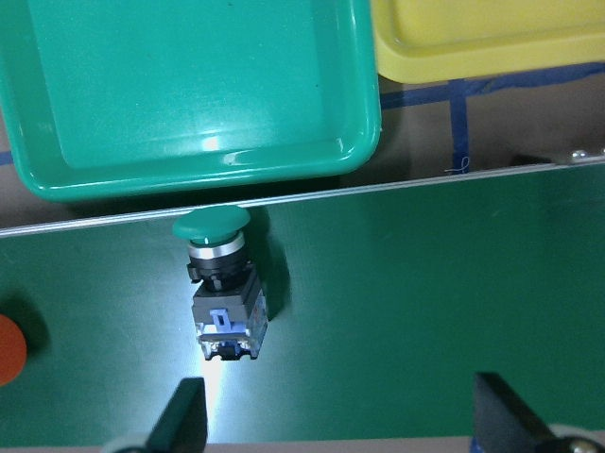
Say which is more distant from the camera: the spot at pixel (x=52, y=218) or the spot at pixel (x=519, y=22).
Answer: the spot at pixel (x=52, y=218)
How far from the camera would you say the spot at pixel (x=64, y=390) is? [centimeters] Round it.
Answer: approximately 28 centimeters
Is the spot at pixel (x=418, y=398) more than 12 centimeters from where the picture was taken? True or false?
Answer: true
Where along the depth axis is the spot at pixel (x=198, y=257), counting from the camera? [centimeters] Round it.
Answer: approximately 22 centimeters
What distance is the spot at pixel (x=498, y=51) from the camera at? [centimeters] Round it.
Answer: approximately 24 centimeters
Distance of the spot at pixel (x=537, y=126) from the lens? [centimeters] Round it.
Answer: approximately 28 centimeters
